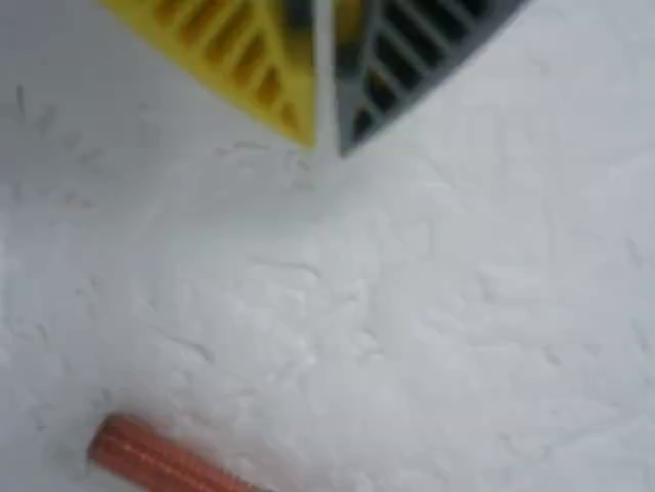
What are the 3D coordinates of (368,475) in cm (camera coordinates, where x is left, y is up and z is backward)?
(-1.5, -6.7, -13.4)

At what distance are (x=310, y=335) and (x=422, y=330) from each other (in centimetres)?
3.3

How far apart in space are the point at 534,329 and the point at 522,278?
0.015m

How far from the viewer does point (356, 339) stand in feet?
0.456

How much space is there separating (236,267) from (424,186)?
0.206ft

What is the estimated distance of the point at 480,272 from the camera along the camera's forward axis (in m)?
0.140

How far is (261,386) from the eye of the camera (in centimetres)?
13.8

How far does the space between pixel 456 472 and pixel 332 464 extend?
0.118ft

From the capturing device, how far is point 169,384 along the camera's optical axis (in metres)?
0.139

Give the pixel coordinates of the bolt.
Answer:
(153, 460)

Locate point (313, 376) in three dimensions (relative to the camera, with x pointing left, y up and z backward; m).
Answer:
(0.001, -0.040, -0.138)

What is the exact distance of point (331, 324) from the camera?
0.140m

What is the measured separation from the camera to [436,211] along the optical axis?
0.468ft

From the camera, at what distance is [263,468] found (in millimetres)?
135

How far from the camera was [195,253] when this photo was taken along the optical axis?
0.143 metres
